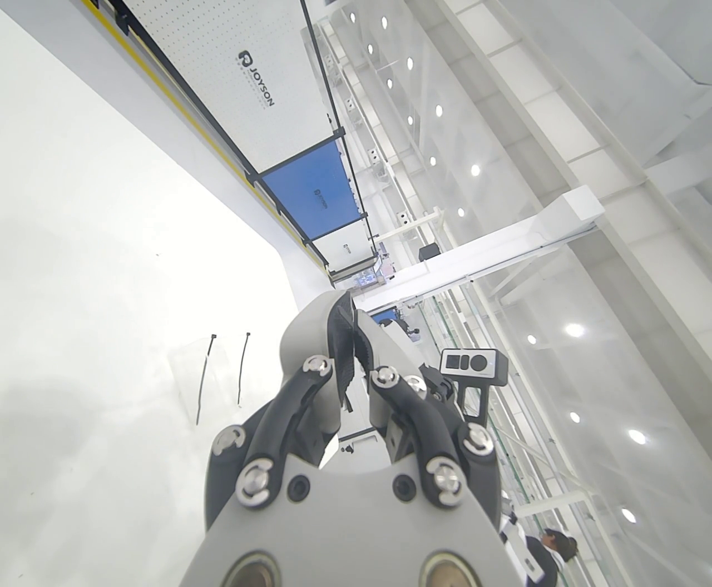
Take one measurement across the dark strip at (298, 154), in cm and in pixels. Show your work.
Physical span ≈ 99.9 cm
Endpoints: (250, 181), (344, 130)
Apparent span = √((344 - 250)² + (181 - 130)²) = 107 px
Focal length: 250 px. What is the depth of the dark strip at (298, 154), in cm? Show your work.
Depth = focal length × physical span / apparent span = 250 × 99.9 / 107 = 233.4 cm
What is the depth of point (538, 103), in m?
2.62
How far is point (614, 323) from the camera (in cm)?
268.2
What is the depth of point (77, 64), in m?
1.03
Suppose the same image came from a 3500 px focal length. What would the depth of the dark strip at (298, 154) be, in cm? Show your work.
Depth = focal length × physical span / apparent span = 3500 × 99.9 / 107 = 3267.8 cm
